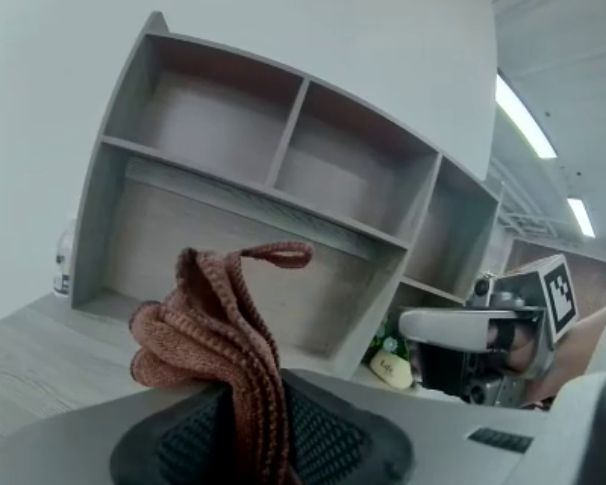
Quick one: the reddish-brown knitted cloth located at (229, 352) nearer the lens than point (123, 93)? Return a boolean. true
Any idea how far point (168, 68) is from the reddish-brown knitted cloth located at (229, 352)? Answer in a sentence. Measured in 3D, the distance from point (168, 68) to the reddish-brown knitted cloth located at (229, 352) is 59cm.
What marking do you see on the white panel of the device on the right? It has a black-and-white square marker with a blocky pattern.
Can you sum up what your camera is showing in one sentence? My gripper is holding a reddish-brown cloth in front of a grey wooden shelf unit, with another device visible off to the right.
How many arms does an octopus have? An octopus has eight arms.
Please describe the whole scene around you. A brown textured cloth with a loop is held between my dark gripper fingers. Behind it is a mostly empty grey wooden shelf unit with several compartments, standing against a pale wall. To the right there is another gripper-like device with a black-and-white marker on it, and long lights shine from the ceiling.
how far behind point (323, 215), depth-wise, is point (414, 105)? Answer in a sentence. Compared with point (323, 215), point (414, 105) is farther from the lens by 12cm.
